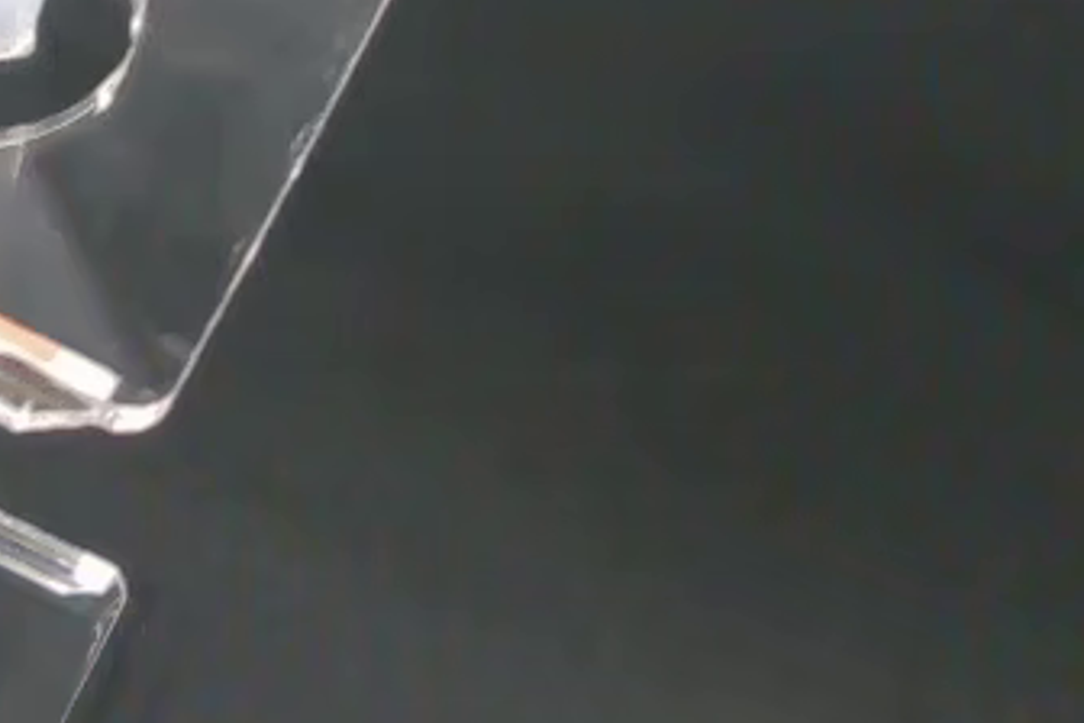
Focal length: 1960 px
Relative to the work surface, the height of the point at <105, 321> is 18.3cm.
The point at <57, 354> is 18.3cm above the work surface.
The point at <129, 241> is 18.2cm above the work surface.
